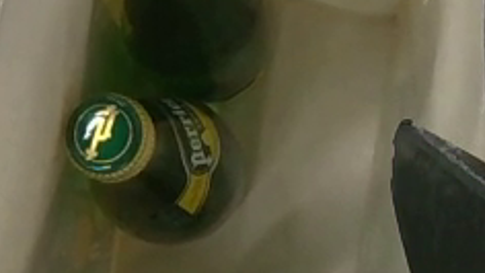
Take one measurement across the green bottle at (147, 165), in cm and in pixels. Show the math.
True size ~ 5.9 cm
Opposite edges: (95, 200), (215, 120)
Size in pixels = sqrt((215 - 95)**2 + (200 - 120)**2) = 144 px
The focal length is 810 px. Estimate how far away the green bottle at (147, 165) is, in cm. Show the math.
Depth = focal length * true size / size in pixels = 810 * 5.9 / 144 = 33.2 cm
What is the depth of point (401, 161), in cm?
14.5
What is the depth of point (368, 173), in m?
0.417
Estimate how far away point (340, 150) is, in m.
0.422
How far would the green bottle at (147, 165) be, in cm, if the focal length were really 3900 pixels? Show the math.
Depth = focal length * true size / size in pixels = 3900 * 5.9 / 144 = 159.8 cm
